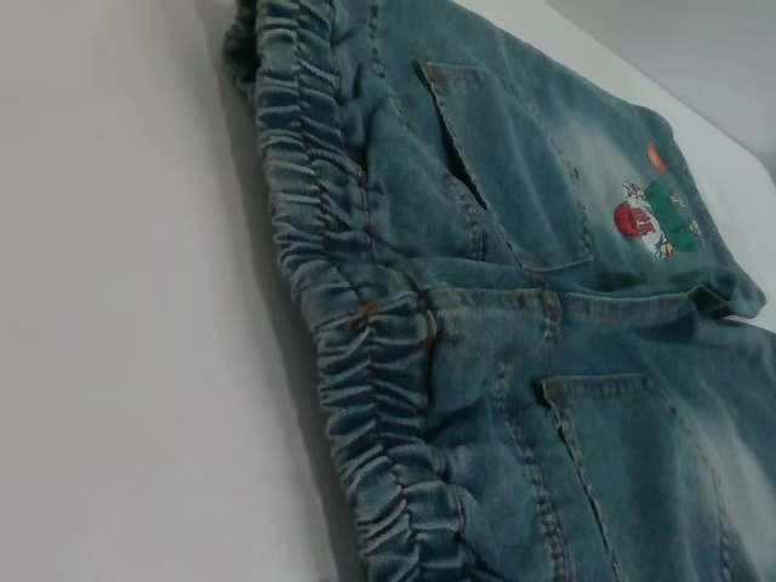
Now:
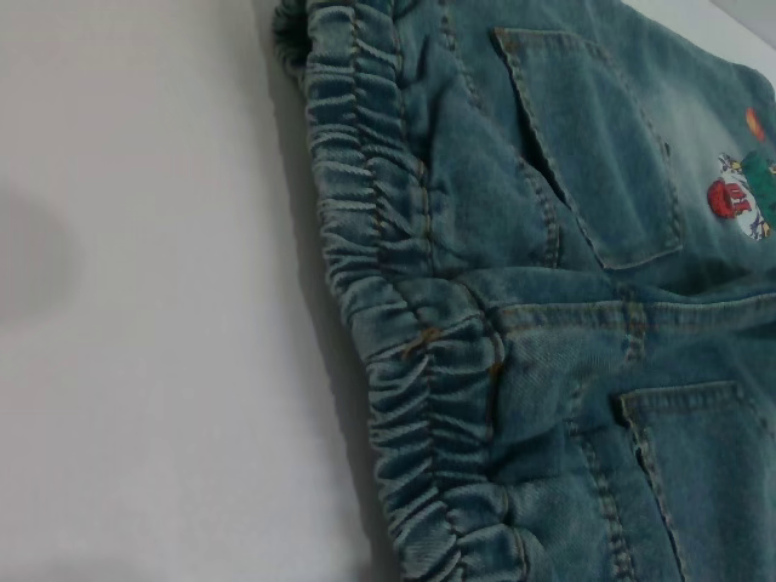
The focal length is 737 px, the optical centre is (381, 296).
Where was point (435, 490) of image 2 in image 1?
[381, 447]
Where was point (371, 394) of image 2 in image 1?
[320, 360]
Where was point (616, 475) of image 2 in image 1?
[540, 447]
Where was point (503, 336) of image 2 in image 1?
[435, 313]
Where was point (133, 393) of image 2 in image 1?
[107, 352]
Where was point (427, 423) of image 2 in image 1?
[370, 388]
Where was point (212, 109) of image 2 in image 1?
[171, 115]
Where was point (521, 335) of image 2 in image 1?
[451, 312]
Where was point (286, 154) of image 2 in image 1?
[238, 157]
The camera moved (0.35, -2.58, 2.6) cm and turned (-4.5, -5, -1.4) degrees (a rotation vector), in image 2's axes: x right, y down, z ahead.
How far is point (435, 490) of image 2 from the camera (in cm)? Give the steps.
In image 1: (381, 447)
Lens distortion: small
Corrected for the turn = (381, 447) rotated by (4.5, 5, 1.4) degrees = (442, 389)
Parallax in y = 389 - 490 = -101 px
Pixels from centre = 389 - 296 = 93 px
Depth = (focal length * move down - pixels from centre * move ahead) / parallax = (737 * (-2.58) - 93 * 2.6) / (-101) = (-1901.46 - 241.8) / (-101) = -2143.26 / (-101) = 21.2 cm
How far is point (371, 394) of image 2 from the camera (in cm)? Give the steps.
In image 1: (320, 360)
Lens distortion: small
Corrected for the turn = (320, 360) rotated by (4.5, 5, 1.4) degrees = (384, 301)
Parallax in y = 301 - 394 = -93 px
Pixels from centre = 301 - 296 = 5 px
Depth = (focal length * move down - pixels from centre * move ahead) / parallax = (737 * (-2.58) - 5 * 2.6) / (-93) = (-1901.46 - 13) / (-93) = -1914.46 / (-93) = 20.6 cm
